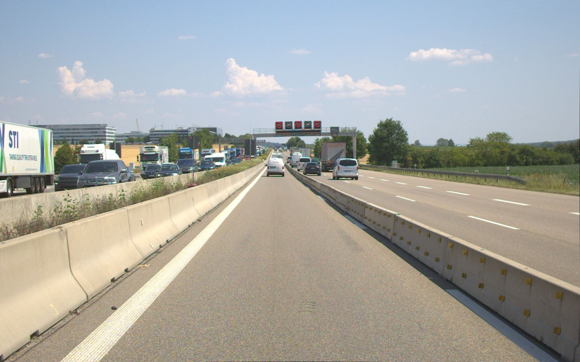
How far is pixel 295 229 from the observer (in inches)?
931

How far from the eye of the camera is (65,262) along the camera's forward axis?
34.5ft

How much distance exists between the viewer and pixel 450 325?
32.0ft

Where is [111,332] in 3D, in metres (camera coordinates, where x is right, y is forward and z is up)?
(-1.58, 9.29, -1.38)

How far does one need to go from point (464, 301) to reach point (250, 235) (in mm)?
10363

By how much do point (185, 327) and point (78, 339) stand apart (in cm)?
105

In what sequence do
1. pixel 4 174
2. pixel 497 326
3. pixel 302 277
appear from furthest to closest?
1. pixel 4 174
2. pixel 302 277
3. pixel 497 326

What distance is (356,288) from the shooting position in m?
12.5

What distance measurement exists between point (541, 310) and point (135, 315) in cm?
394

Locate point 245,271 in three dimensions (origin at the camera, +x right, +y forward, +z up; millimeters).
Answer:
(-593, 14352, -1298)

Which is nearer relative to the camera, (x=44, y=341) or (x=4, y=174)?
(x=44, y=341)

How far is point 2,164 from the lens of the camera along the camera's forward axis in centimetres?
5275

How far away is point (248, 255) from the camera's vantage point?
16959mm

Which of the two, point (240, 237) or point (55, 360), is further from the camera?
point (240, 237)

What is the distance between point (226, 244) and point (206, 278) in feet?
17.9

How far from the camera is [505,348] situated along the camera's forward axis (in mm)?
8660

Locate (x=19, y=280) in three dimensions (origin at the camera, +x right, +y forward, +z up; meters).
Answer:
(-2.26, 8.71, -0.87)

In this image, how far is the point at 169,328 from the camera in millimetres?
9514

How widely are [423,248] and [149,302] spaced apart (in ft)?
20.4

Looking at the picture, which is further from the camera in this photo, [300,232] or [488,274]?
[300,232]

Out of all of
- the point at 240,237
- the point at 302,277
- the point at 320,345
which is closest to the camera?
the point at 320,345

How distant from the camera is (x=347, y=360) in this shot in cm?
804

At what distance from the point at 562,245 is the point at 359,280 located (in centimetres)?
723
